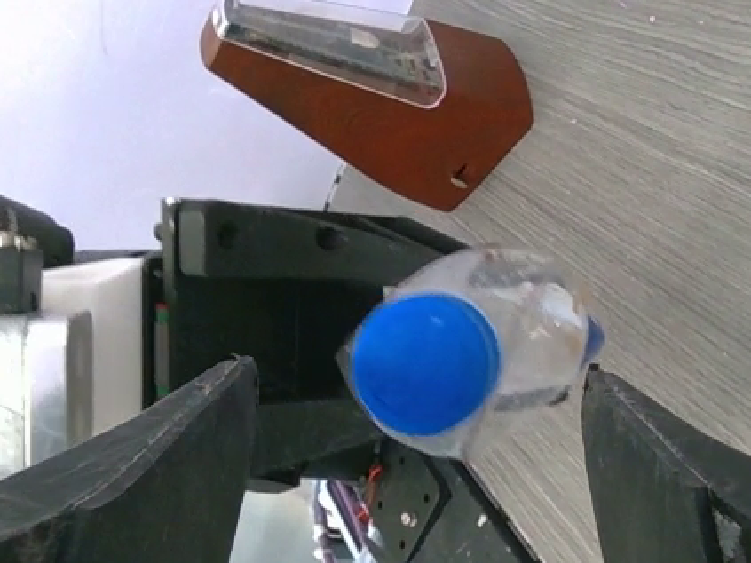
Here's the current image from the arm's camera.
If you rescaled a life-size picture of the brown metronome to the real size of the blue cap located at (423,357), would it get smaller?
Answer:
yes
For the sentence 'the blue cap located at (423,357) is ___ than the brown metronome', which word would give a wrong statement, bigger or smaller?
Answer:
bigger
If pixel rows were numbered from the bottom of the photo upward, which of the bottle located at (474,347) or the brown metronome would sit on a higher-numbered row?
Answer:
the brown metronome
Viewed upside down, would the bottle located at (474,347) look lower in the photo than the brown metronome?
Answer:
no
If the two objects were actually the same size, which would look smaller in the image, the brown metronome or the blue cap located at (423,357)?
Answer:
the brown metronome
